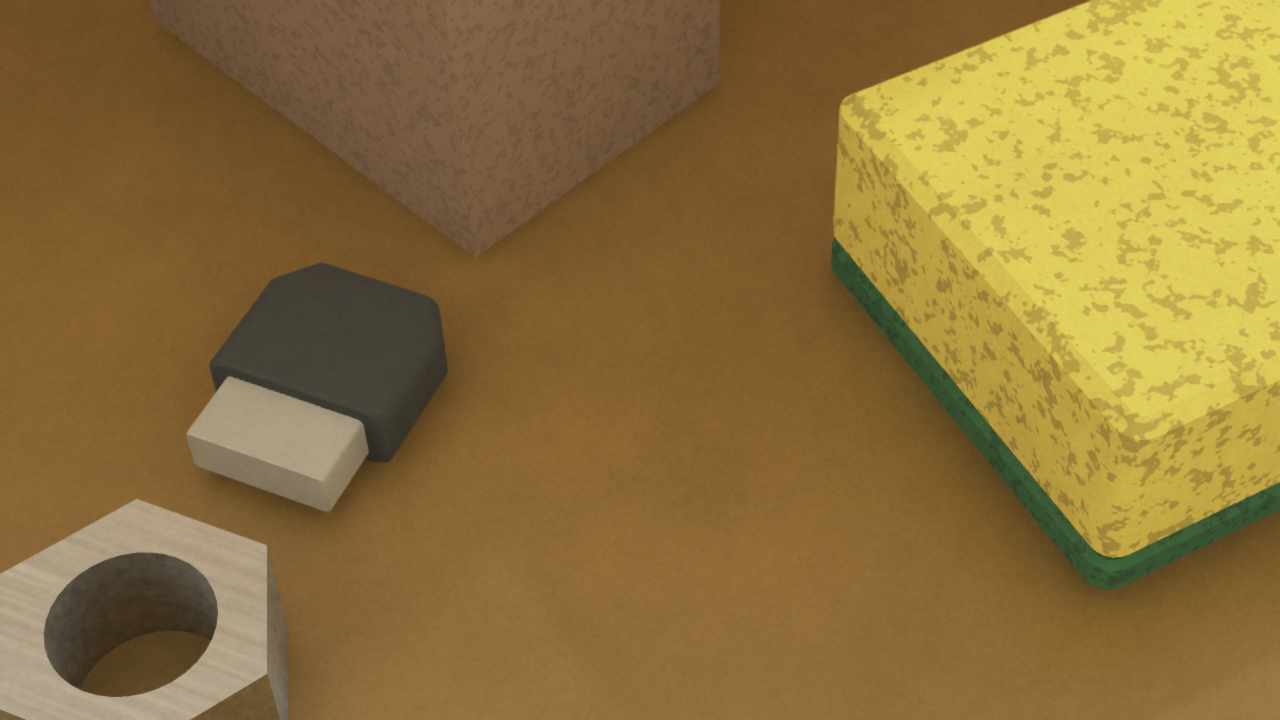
Question: For this image, determine the depth of the plug at (x=319, y=383). Answer in centimetres. Return JSON.
Answer: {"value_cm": 29.1}

Question: Camera-wise, point (x=940, y=48) or the nut at (x=137, y=597), which is closer? Return JSON.
Answer: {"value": "nut at (x=137, y=597)"}

Question: Work out which of point (x=923, y=361) and point (x=1189, y=430) is closer to the camera. Return JSON.
Answer: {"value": "point (x=1189, y=430)"}

